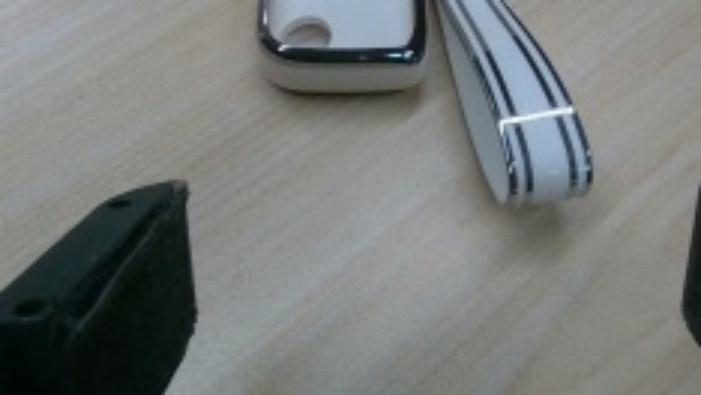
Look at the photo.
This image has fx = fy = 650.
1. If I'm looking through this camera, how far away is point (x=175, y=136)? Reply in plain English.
The depth of point (x=175, y=136) is 15.5 cm.
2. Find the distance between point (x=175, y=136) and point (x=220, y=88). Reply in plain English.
Between point (x=175, y=136) and point (x=220, y=88), the distance is 1.7 cm.
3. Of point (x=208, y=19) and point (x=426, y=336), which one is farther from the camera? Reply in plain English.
Given point (x=426, y=336) and point (x=208, y=19), the farther one from the lens is point (x=208, y=19).
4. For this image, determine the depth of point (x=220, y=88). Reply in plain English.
Looking through the camera, point (x=220, y=88) is about 16.1 cm away.
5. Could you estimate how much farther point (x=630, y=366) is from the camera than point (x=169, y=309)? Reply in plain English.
Relative to point (x=169, y=309), point (x=630, y=366) is further back by 3.5 cm.
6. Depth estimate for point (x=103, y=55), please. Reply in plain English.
Point (x=103, y=55) sits 16.6 cm from the camera.
